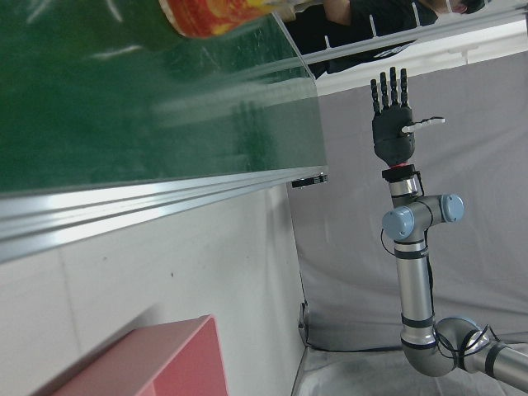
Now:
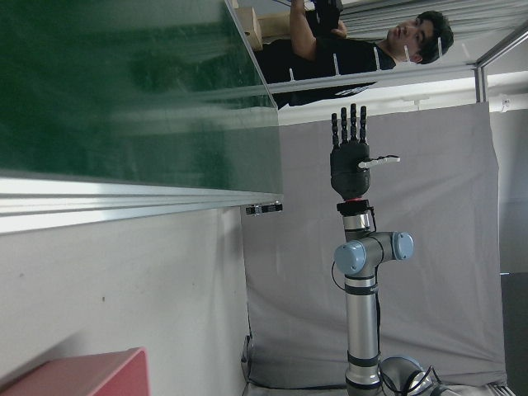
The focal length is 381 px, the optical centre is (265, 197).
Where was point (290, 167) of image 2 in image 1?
[333, 137]
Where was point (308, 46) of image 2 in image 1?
[341, 11]
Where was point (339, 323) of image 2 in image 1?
[392, 288]
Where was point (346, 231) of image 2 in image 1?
[393, 197]
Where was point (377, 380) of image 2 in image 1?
[433, 340]
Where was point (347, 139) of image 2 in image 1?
[389, 105]
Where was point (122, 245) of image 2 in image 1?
[182, 226]
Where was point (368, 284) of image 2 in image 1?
[418, 248]
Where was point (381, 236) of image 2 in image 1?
[429, 200]
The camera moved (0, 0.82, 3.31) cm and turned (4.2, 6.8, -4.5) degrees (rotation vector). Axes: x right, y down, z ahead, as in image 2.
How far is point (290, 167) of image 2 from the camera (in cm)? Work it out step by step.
Same point in image 1: (333, 137)
Lens distortion: small
Corrected for the turn = (333, 137) rotated by (-4.2, -6.8, 4.5) degrees = (290, 170)
Parallax in y = 170 - 167 = 3 px, too small to triangulate
Estimated depth ≈ 146.0 cm
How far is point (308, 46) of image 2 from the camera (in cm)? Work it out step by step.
Same point in image 1: (341, 11)
Lens distortion: small
Corrected for the turn = (341, 11) rotated by (-4.2, -6.8, 4.5) degrees = (306, 52)
Parallax in y = 52 - 46 = 6 px, too small to triangulate
Estimated depth ≈ 160.3 cm
